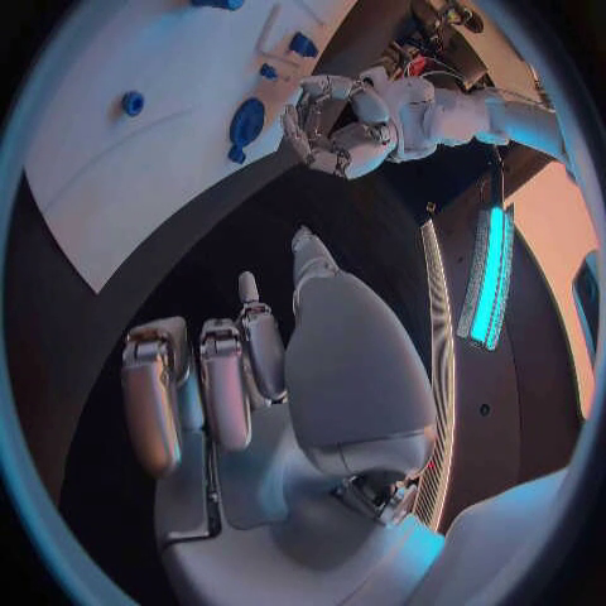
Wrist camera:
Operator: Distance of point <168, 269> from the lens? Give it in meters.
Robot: about 0.234 m
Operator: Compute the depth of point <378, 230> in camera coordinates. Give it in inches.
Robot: about 60.0 in
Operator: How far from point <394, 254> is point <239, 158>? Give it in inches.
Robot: about 69.9 in
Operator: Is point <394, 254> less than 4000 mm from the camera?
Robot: yes
